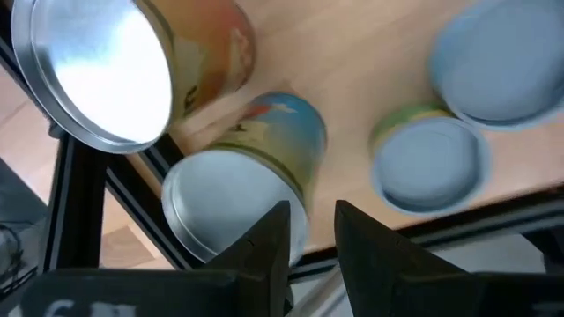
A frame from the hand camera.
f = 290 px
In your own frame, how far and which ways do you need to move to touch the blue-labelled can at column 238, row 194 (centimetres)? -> It needs 2.8 cm left, 0.5 cm up and 0.4 cm forward.
